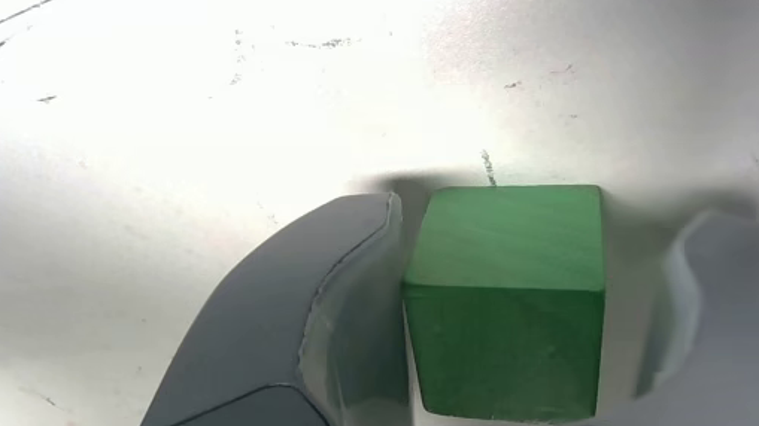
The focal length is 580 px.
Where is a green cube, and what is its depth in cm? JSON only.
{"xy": [510, 304], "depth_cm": 11.2}
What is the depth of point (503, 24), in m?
0.121
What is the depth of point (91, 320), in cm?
21.5
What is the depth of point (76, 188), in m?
0.177
